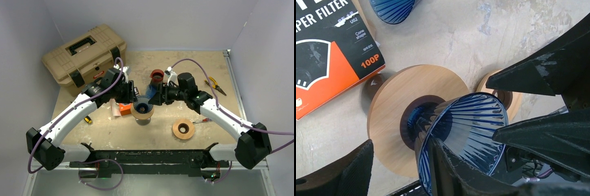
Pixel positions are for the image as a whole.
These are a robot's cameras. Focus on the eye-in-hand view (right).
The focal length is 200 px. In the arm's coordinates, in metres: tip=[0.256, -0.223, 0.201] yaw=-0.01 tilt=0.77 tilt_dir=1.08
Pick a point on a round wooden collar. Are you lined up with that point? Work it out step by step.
Round wooden collar: at (391, 106)
Going straight down, the gripper lands at: (385, 125)
Gap right in the image ≈ 0.005 m
Gap up in the image ≈ 0.018 m
Image right, in the arm's axes = (cos(yaw), sin(yaw)) = (cos(-0.01), sin(-0.01)) = (1.000, -0.010)
Image up, in the arm's axes = (-sin(yaw), cos(yaw)) = (0.010, 1.000)
Move = gap right · image right + gap up · image up = 0.005 · (1.000, -0.010) + 0.018 · (0.010, 1.000) = (0.005, 0.018) m
New position = tip + move = (0.256, -0.223) + (0.005, 0.018) = (0.261, -0.205) m
Length of the move = √(0.005² + 0.018²) = 0.019 m
Lined up (within 0.02 m)? 0.019 < 0.02, so yes
